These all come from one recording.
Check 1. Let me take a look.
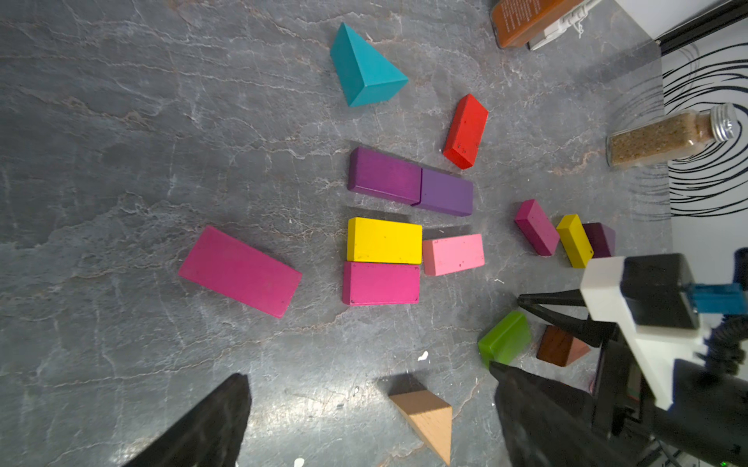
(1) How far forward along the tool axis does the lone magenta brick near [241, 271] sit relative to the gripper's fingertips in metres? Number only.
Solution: 0.064
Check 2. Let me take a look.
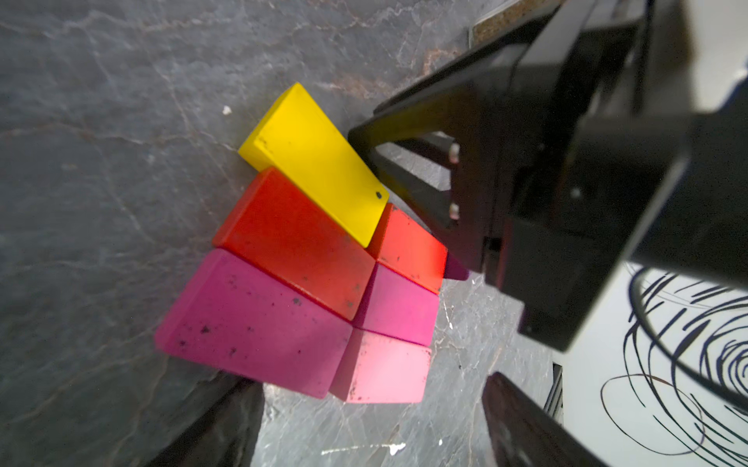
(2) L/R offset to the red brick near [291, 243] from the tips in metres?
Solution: left 0.028
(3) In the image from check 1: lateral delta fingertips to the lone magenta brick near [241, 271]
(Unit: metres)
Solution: left 0.074
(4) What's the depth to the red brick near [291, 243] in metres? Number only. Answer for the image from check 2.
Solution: 0.092
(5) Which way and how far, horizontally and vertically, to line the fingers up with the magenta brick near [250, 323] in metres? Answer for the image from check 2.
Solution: left 0.038, up 0.028
